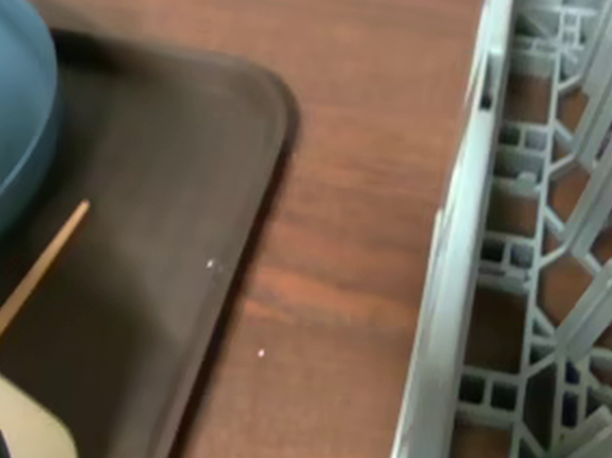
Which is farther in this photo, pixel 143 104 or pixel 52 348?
pixel 143 104

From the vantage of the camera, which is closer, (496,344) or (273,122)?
(496,344)

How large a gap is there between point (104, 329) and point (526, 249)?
0.202 metres

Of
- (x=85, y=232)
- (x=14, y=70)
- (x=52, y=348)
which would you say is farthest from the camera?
(x=14, y=70)

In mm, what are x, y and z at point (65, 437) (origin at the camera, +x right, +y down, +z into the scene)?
(-100, 88, 299)

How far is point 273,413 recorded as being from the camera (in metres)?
0.313

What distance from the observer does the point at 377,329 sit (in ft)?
1.075

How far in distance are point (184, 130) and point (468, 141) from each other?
187 mm

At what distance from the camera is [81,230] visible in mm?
364

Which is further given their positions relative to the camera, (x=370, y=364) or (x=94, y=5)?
(x=94, y=5)

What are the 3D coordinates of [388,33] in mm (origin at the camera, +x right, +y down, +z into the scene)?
(50, -117, 417)

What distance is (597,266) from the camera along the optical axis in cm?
31.7

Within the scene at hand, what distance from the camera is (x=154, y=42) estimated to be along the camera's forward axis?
16.79 inches

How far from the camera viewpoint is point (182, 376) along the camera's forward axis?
321 millimetres

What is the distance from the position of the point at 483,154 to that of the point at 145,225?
185mm

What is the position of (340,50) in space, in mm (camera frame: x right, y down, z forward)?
(21, -105, 413)

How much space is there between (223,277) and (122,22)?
0.630ft

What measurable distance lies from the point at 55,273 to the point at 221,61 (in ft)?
0.483

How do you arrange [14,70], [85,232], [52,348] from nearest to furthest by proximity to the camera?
[52,348], [85,232], [14,70]

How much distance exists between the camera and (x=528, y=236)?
33.0cm

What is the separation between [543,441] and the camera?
0.284 metres

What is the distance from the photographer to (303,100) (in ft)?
1.301

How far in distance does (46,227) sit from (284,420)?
15.9cm
